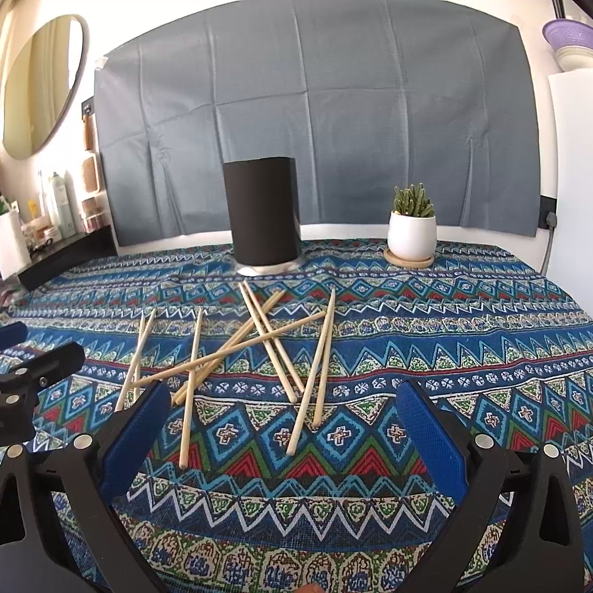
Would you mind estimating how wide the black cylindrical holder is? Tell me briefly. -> The black cylindrical holder: about 9.7 centimetres.
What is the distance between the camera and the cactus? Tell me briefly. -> Roughly 36.0 centimetres from the viewpoint.
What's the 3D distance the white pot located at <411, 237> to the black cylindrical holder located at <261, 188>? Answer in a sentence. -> I'd say 22.1 centimetres.
